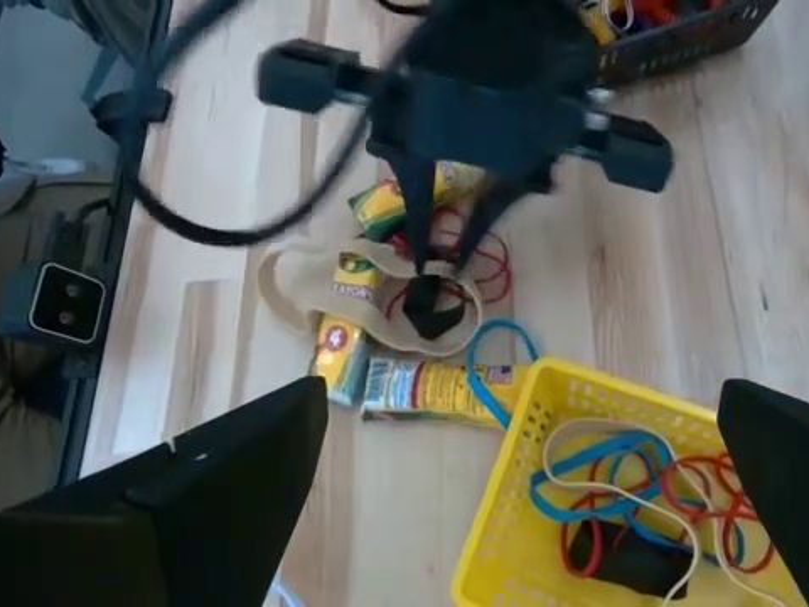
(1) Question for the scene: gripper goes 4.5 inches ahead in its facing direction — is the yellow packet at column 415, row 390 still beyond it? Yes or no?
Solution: yes
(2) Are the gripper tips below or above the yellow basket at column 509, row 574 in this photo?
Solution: above
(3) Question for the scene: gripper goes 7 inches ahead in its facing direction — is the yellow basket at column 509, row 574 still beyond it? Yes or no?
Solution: no
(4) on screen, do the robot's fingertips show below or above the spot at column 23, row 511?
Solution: above
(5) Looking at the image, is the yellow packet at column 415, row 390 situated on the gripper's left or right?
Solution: left
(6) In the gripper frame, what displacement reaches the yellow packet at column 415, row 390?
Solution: 1.7 inches to the left / 3.5 inches down / 6.3 inches forward
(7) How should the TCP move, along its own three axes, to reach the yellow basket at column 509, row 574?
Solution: 0.2 inches to the right / 6.2 inches down / 4.1 inches forward
